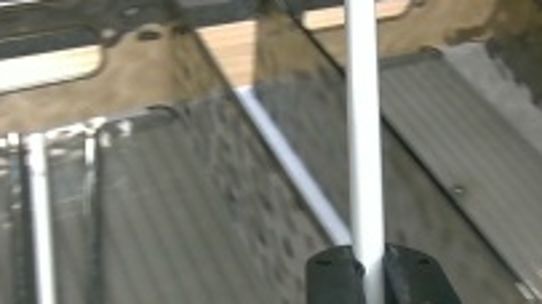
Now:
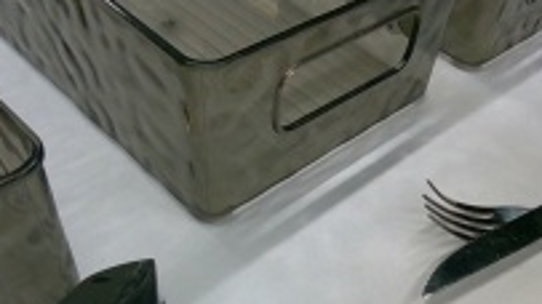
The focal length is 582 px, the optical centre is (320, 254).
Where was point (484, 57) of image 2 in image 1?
out of view
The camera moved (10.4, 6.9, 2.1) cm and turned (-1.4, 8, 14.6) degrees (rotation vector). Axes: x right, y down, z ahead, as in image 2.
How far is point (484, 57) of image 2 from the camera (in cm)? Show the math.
Match in image 1: out of view, so can't triangulate
Estimated depth ≈ 32.5 cm
